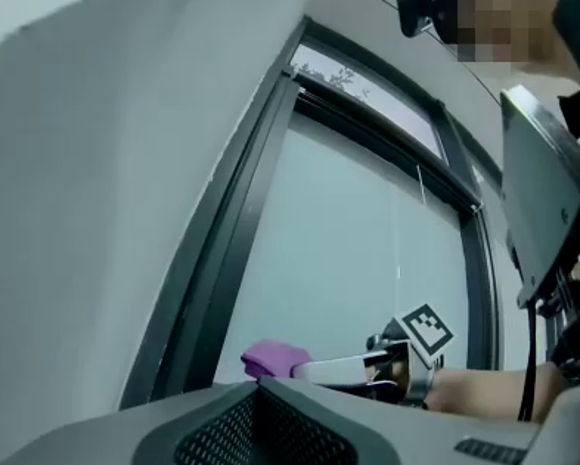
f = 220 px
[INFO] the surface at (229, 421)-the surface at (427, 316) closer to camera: The surface at (229, 421).
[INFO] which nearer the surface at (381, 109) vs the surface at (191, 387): The surface at (191, 387).
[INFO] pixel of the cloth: (275, 357)
